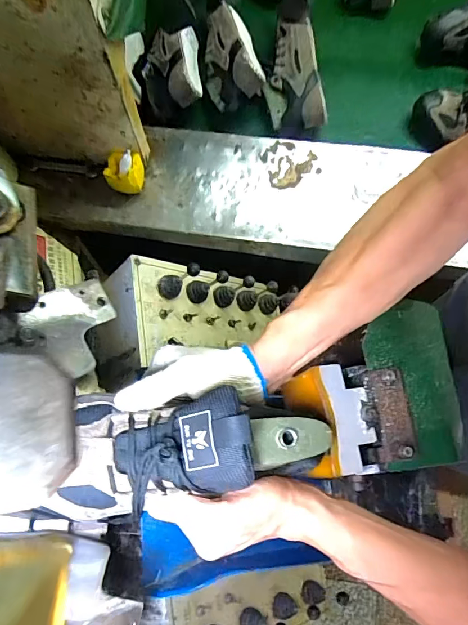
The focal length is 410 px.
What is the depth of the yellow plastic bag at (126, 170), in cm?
80.7
